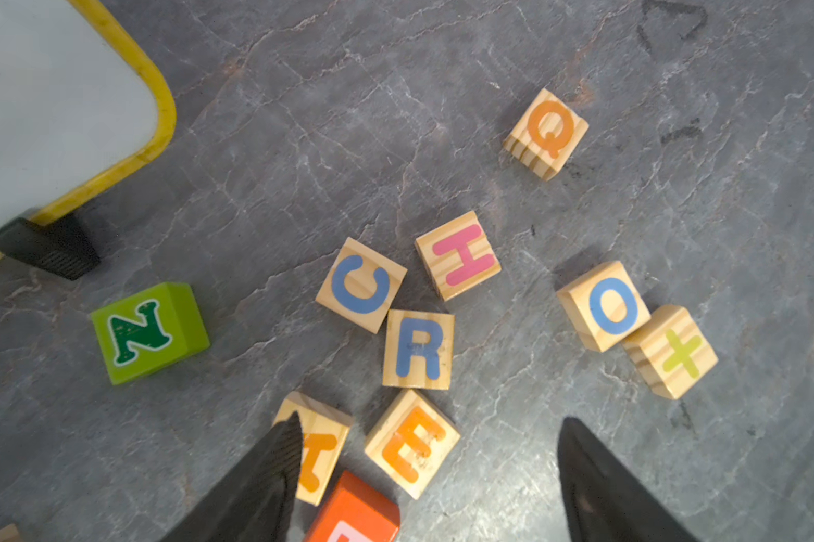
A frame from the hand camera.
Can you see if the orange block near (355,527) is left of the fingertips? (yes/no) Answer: yes
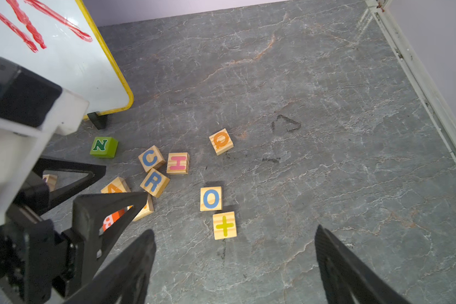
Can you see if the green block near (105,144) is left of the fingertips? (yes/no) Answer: yes
